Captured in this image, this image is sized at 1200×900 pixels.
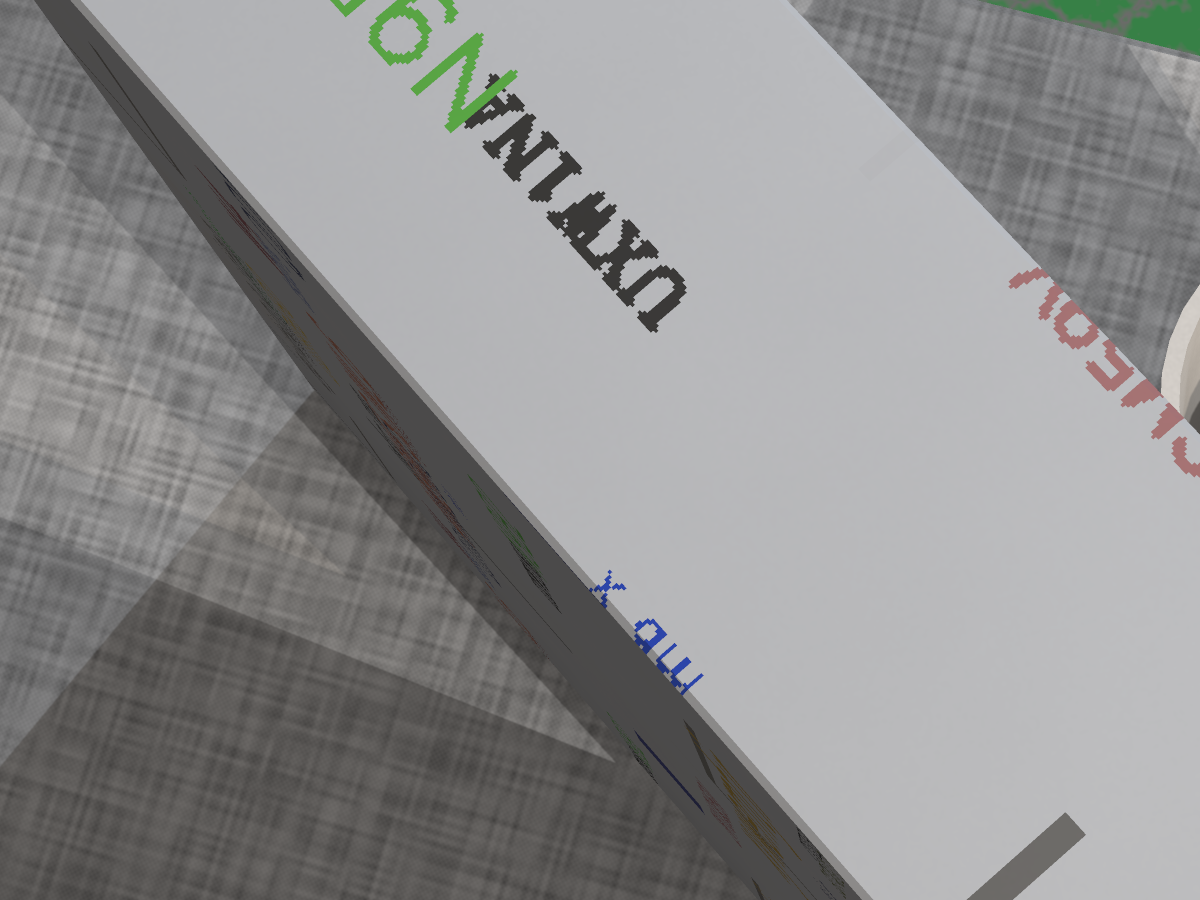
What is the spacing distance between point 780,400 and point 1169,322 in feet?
0.99

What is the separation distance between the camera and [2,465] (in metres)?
0.63

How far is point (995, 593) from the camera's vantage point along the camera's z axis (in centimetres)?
32.1

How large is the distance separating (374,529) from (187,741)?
0.05 meters

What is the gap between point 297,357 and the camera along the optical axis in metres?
0.57

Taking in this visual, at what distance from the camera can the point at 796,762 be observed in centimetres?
31.9

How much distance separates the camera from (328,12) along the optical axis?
0.34 meters

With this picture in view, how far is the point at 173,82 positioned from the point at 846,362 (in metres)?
0.08

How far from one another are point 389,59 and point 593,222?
28 millimetres

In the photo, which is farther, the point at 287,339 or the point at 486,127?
the point at 287,339

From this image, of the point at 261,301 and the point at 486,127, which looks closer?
the point at 486,127

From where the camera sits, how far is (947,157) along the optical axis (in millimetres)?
626

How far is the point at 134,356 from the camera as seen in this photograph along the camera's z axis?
0.63m

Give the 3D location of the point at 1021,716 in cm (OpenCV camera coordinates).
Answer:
(4.2, 2.6, 31.8)

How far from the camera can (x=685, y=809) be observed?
572 millimetres

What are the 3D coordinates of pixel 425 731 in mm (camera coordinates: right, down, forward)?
(-33, 53, 610)

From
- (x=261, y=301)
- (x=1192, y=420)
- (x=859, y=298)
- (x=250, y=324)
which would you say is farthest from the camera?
(x=250, y=324)

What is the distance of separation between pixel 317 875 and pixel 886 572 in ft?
0.99

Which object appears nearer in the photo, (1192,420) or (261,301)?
(261,301)

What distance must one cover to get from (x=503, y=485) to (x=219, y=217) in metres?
0.11

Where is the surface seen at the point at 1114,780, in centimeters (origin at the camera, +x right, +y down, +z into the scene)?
(5.1, 3.2, 31.6)

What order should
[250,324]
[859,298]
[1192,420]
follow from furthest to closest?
[250,324] > [1192,420] > [859,298]

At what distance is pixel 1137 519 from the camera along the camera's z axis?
1.056 feet
